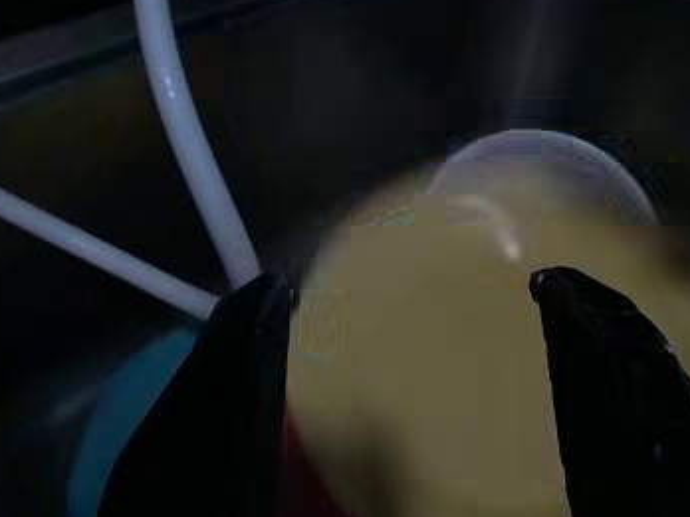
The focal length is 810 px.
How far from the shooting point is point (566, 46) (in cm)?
55.4

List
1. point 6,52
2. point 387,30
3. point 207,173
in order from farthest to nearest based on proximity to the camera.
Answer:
point 387,30 → point 6,52 → point 207,173

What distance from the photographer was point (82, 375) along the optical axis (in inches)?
17.50

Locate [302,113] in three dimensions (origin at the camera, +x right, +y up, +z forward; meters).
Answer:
(-0.026, 0.089, 0.489)

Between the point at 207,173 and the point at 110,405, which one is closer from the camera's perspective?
the point at 207,173

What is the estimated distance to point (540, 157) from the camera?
1.734 ft

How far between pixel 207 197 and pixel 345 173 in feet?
0.932

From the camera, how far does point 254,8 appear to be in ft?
1.431

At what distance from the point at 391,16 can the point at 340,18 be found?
0.138ft

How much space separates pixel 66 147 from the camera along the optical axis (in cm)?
38.8

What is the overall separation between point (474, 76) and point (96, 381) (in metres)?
0.324

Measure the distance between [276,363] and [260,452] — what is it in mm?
17

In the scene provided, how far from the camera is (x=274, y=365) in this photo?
3.70 inches

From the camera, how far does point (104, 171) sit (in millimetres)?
408

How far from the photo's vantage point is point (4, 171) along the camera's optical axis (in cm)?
36.9

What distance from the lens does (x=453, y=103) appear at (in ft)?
1.886

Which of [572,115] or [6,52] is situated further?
[572,115]

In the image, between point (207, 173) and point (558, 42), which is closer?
point (207, 173)

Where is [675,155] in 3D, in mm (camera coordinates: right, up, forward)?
(226, 71, 543)

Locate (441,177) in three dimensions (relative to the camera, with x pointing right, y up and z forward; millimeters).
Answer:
(62, 53, 521)

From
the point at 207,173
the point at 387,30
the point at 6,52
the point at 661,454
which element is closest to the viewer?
the point at 661,454

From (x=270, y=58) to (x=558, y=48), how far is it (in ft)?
0.724

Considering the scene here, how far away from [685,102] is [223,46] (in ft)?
1.005
